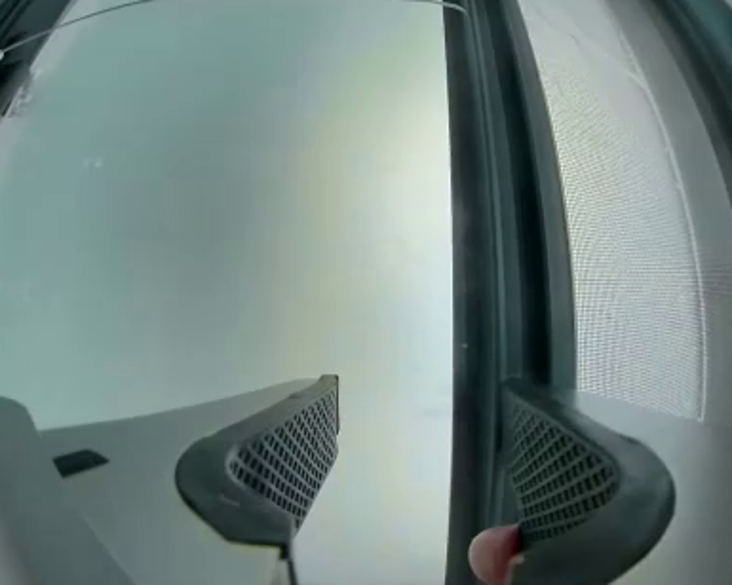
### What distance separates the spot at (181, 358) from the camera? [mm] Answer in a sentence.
It's roughly 164 millimeters from the lens.

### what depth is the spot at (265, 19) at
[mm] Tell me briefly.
Depth: 174 millimeters.

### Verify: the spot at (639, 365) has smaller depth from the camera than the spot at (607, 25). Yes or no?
Yes.

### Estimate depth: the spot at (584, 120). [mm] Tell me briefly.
183 millimeters from the camera.

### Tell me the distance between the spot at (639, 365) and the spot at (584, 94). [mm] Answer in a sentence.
That's roughly 254 millimeters.

